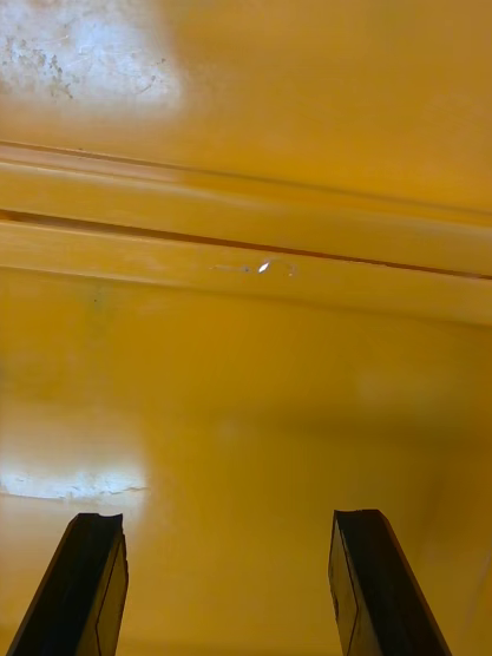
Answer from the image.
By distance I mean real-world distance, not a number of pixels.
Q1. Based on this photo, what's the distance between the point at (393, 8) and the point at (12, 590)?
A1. 13.6 inches.

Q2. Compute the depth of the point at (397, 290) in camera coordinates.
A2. 5.9 inches.

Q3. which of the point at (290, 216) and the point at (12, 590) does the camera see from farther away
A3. The point at (12, 590).

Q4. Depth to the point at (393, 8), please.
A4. 7.1 inches.

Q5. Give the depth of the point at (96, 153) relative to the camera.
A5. 7.6 inches.

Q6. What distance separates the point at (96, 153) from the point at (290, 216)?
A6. 4.0 inches.

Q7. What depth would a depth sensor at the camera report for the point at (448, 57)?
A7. 7.3 inches.

